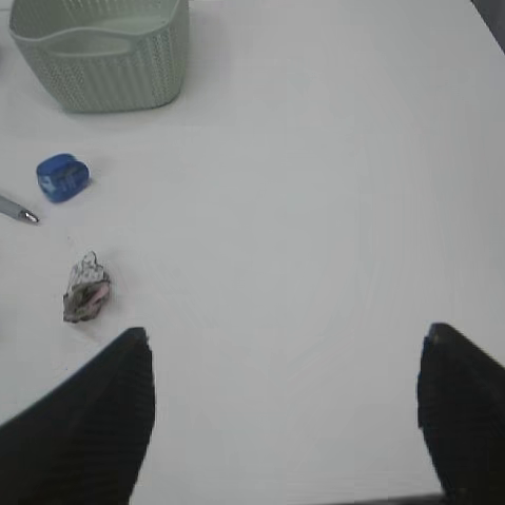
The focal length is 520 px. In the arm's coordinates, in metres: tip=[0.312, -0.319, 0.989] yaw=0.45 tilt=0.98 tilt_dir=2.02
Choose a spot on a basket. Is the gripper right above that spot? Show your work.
Basket: pixel (102, 42)
Spot straight below the gripper: (278, 474)
Offset right in the image ~ -0.148 m
Offset up in the image ~ 0.338 m
Image right, in the arm's axes = (cos(yaw), sin(yaw)) = (cos(0.45), sin(0.45)) = (0.900, 0.435)
Image up, in the arm's axes = (-sin(yaw), cos(yaw)) = (-0.435, 0.900)
Move = offset right * image right + offset up * image up = -0.148 * (0.900, 0.435) + 0.338 * (-0.435, 0.900) = (-0.280, 0.240) m
Goal = tip + move = (0.312, -0.319) + (-0.280, 0.240) = (0.032, -0.079) m
Length of the move = sqrt((-0.280)**2 + 0.240**2) = 0.369 m
Lined up (within 0.02 m)? 0.369 >= 0.02, so no
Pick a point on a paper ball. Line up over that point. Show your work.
Paper ball: pixel (88, 287)
Spot straight below the gripper: (278, 474)
Offset right in the image ~ -0.132 m
Offset up in the image ~ 0.120 m
Image right, in the arm's axes = (cos(yaw), sin(yaw)) = (cos(0.45), sin(0.45)) = (0.900, 0.435)
Image up, in the arm's axes = (-sin(yaw), cos(yaw)) = (-0.435, 0.900)
Move = offset right * image right + offset up * image up = -0.132 * (0.900, 0.435) + 0.120 * (-0.435, 0.900) = (-0.171, 0.051) m
Goal = tip + move = (0.312, -0.319) + (-0.171, 0.051) = (0.141, -0.268) m
Length of the move = sqrt((-0.171)**2 + 0.051**2) = 0.178 m
Lined up before the move (within 0.02 m)? 0.178 >= 0.02, so no
